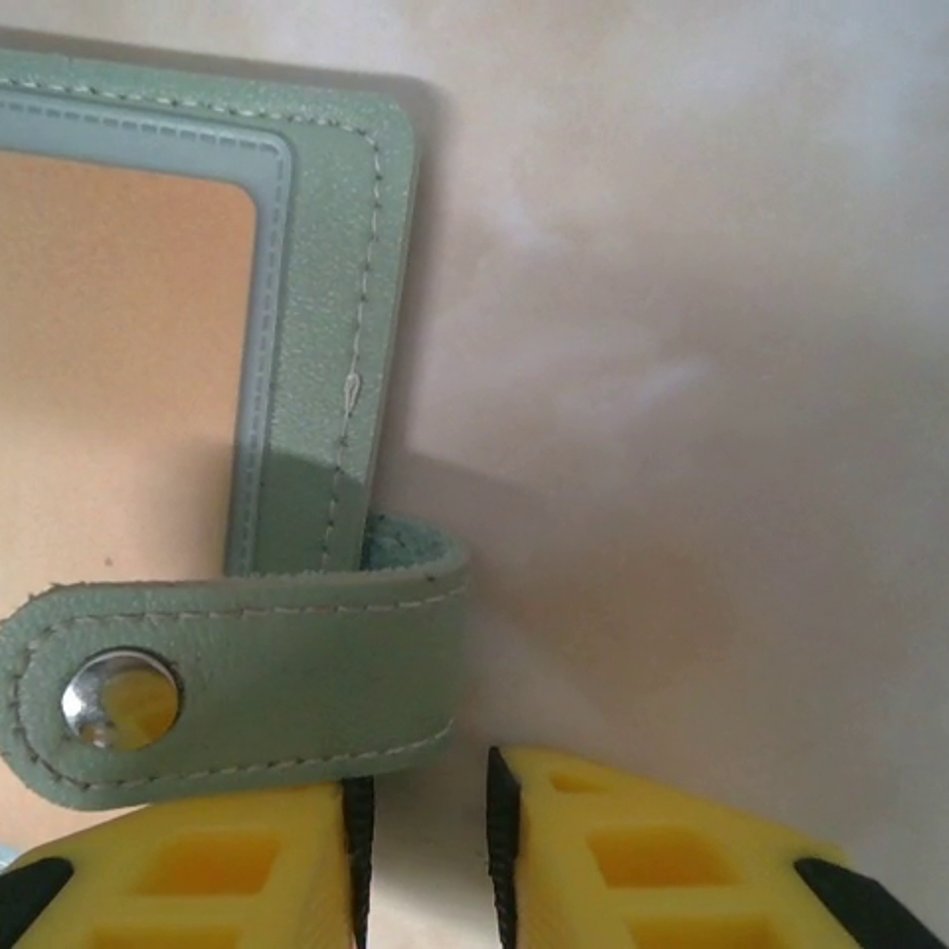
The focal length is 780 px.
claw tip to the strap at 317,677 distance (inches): 1.2
